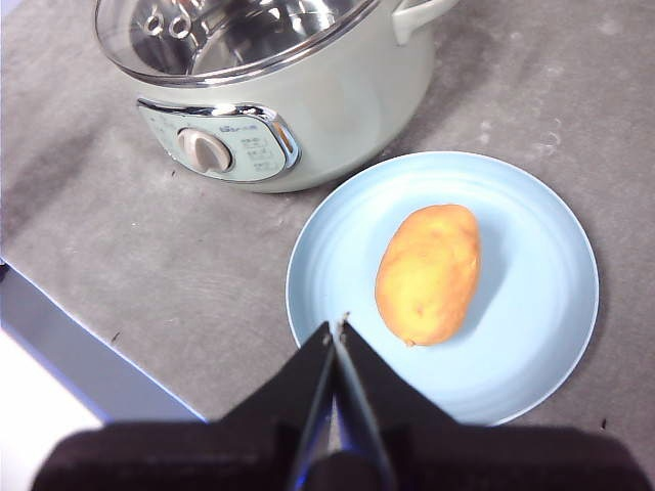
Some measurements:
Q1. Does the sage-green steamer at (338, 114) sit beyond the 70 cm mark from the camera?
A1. No.

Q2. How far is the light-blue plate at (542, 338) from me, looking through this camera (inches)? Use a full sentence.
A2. From the viewpoint of this photo, the light-blue plate at (542, 338) is 11.4 in away.

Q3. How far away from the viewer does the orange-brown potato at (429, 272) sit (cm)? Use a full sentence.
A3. Along the camera's viewing axis, the orange-brown potato at (429, 272) is 26.9 cm out.

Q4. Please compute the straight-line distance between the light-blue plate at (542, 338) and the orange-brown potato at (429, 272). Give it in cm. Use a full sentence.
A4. Measured point to point, the light-blue plate at (542, 338) and the orange-brown potato at (429, 272) are 8.8 cm apart.

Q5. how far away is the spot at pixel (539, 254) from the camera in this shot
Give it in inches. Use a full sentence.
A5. The z-distance from the camera to the spot at pixel (539, 254) is 12.4 in.

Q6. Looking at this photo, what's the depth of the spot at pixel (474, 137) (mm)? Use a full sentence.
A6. The z-distance from the camera to the spot at pixel (474, 137) is 380 mm.

